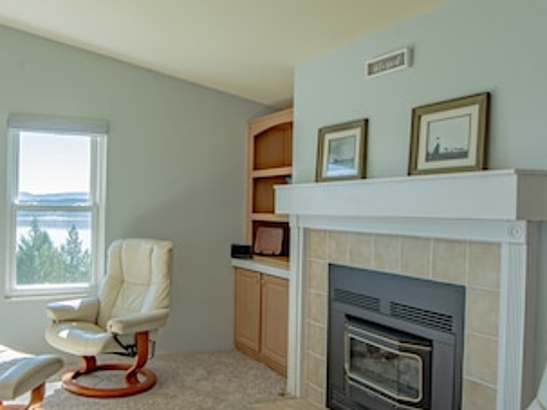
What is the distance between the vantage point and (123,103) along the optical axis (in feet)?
14.7

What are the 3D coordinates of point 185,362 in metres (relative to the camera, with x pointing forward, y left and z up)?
(4.46, 0.76, -1.32)

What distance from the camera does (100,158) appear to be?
4489 mm

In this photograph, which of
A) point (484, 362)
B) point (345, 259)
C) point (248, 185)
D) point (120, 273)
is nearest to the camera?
point (484, 362)

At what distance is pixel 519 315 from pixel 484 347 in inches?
10.8

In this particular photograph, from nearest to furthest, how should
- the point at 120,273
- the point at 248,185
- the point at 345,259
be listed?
the point at 345,259
the point at 120,273
the point at 248,185

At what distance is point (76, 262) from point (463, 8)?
3352 mm

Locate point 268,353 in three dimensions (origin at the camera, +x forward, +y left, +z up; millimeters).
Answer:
(4459, 67, -1213)

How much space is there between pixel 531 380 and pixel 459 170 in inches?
37.9

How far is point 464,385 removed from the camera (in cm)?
276

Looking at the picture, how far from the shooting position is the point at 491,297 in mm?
2639

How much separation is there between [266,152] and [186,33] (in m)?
1.63

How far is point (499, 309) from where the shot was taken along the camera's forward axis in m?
2.59

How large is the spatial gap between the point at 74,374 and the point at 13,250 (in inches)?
44.3

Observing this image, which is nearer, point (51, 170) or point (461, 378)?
point (461, 378)

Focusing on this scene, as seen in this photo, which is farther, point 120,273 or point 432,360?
point 120,273

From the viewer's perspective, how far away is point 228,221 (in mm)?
4979

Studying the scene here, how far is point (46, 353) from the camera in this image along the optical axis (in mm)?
4172

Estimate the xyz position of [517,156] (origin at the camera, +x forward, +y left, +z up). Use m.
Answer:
(2.56, -1.02, 0.21)

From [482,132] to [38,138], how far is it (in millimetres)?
3272

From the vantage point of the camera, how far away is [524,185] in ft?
7.64

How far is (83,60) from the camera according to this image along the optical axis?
4334mm

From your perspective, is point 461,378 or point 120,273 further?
point 120,273
